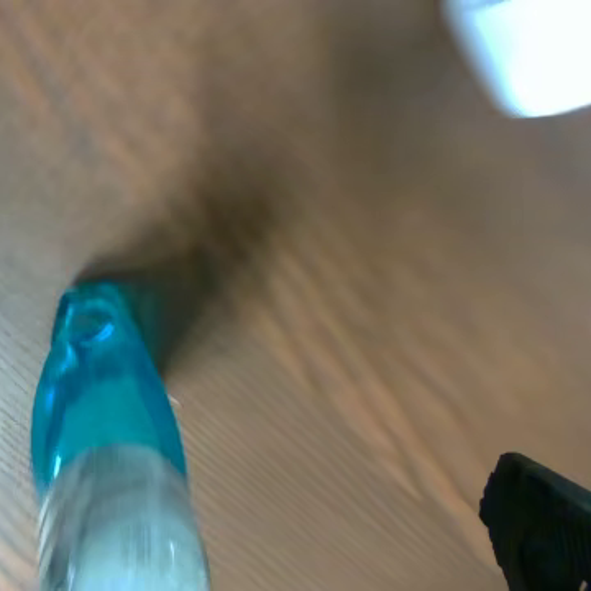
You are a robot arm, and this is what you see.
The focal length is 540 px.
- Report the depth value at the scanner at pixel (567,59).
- 0.251 metres
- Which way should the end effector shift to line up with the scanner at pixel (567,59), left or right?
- right
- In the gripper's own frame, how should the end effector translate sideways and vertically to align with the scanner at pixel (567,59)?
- 0.162 metres right, 0.063 metres up
